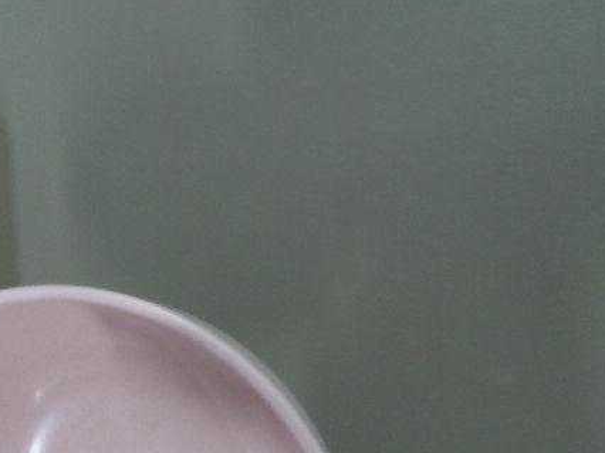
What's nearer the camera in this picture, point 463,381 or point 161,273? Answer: That's point 463,381.
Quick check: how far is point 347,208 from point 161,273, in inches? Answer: That's roughly 4.3 in.
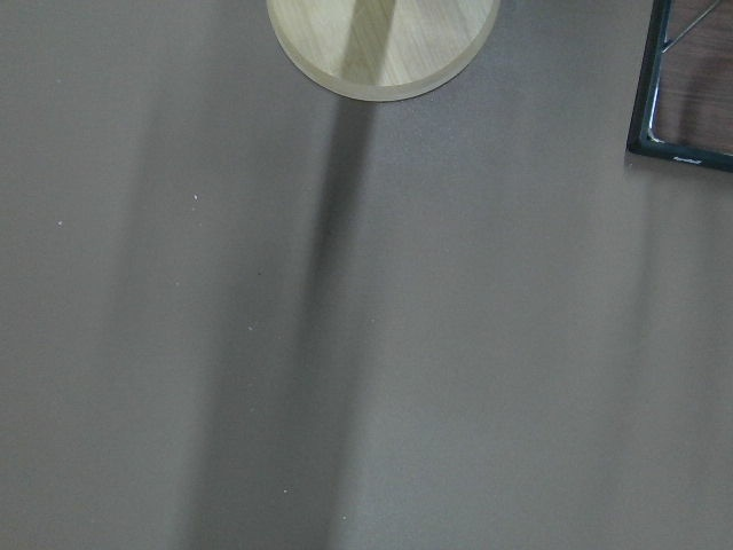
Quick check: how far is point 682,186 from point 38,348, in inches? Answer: That's roughly 16.4 in.
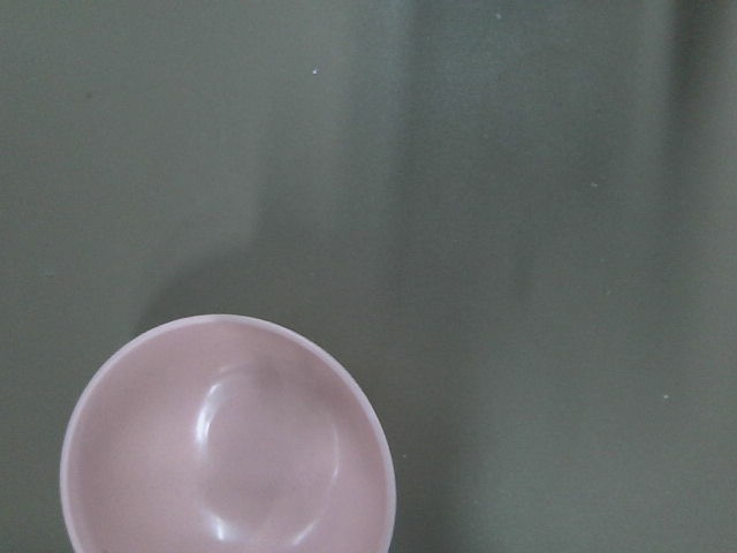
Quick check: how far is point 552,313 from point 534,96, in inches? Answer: That's roughly 4.0 in.
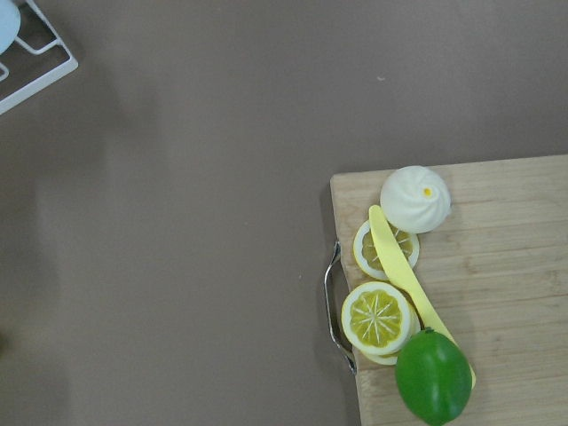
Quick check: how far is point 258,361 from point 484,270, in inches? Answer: That's roughly 7.7 in.
